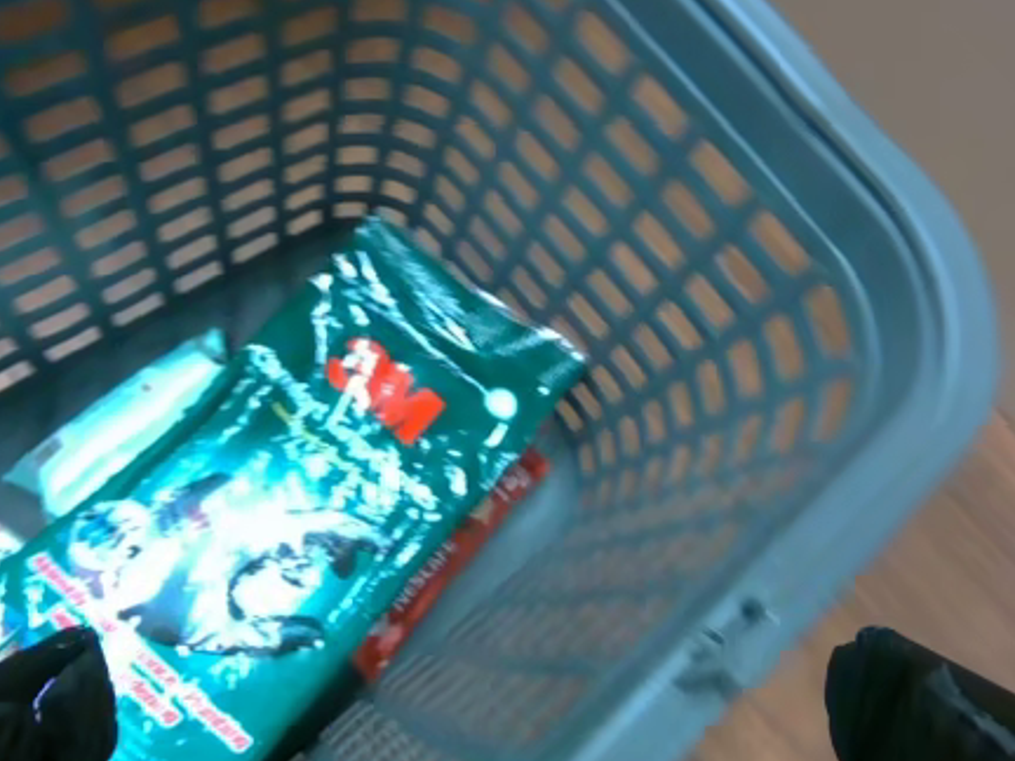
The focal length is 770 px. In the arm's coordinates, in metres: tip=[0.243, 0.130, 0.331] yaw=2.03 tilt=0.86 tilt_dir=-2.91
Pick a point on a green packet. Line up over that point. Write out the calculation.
Green packet: at (316, 492)
Spot straight below the gripper: (327, 691)
Error right in the image ~ -0.012 m
Error up in the image ~ 0.085 m
Image right, in the arm's axes = (cos(yaw), sin(yaw)) = (cos(2.03), sin(2.03)) = (-0.443, 0.896)
Image up, in the arm's axes = (-sin(yaw), cos(yaw)) = (-0.896, -0.443)
Move = error right * image right + error up * image up = -0.012 * (-0.443, 0.896) + 0.085 * (-0.896, -0.443) = (-0.071, -0.048) m
New position = tip + move = (0.243, 0.130) + (-0.071, -0.048) = (0.172, 0.082) m
Length of the move = sqrt((-0.071)**2 + (-0.048)**2) = 0.086 m
Already lined up (within 0.02 m)? 0.086 >= 0.02, so no
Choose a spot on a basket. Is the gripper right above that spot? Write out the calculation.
Basket: at (905, 280)
Spot straight below the gripper: (327, 691)
Error right in the image ~ 0.168 m
Error up in the image ~ 0.129 m
Image right, in the arm's axes = (cos(yaw), sin(yaw)) = (cos(2.03), sin(2.03)) = (-0.443, 0.896)
Image up, in the arm's axes = (-sin(yaw), cos(yaw)) = (-0.896, -0.443)
Move = error right * image right + error up * image up = 0.168 * (-0.443, 0.896) + 0.129 * (-0.896, -0.443) = (-0.190, 0.093) m
New position = tip + move = (0.243, 0.130) + (-0.190, 0.093) = (0.053, 0.223) m
Length of the move = sqrt((-0.190)**2 + 0.093**2) = 0.212 m
Lined up (within 0.02 m)? 0.212 >= 0.02, so no
